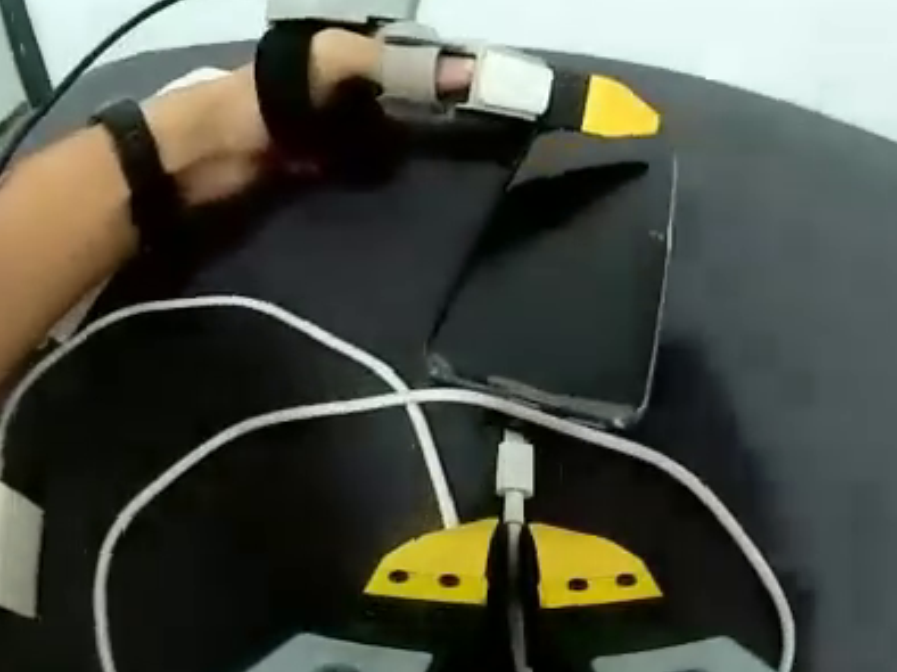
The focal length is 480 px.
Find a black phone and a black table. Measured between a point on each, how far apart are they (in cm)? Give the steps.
Black phone: pixel (558, 281), depth ≈ 17.9 cm
Black table: pixel (891, 367), depth ≈ 16.2 cm
Difference in the image plane ≈ 15.2 cm
Depth difference = 17.9 - 16.2 = 1.7 cm
Distance = √(difference in the image plane² + depth difference²) = √(15.2² + 1.7²) = 15.3 cm
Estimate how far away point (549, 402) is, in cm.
14.5
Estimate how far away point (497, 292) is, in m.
0.174
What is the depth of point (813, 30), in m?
0.284
